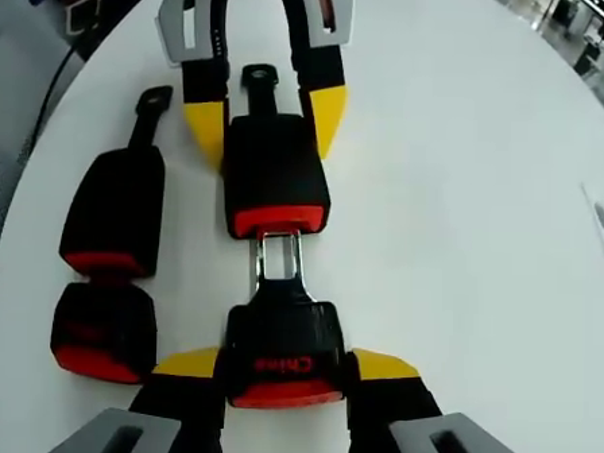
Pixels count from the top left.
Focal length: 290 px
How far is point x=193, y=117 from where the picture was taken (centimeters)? 14
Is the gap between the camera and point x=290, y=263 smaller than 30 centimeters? Yes.
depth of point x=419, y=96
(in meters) 0.23
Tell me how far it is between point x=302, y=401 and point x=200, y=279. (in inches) 3
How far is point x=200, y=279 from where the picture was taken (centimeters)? 14
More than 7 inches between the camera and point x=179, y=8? No.
